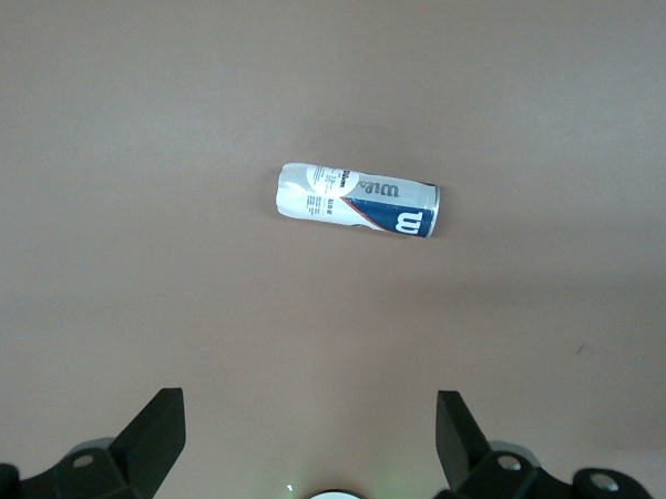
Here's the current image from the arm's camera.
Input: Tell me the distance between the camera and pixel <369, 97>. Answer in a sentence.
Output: Pixel <369, 97> sits about 60.2 cm away.
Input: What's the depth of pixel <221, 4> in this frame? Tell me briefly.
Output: Looks like 58.8 cm.
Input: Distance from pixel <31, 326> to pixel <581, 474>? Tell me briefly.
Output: Looks like 79.7 cm.
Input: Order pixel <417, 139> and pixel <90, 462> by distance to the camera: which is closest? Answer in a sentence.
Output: Pixel <90, 462> sits closer.
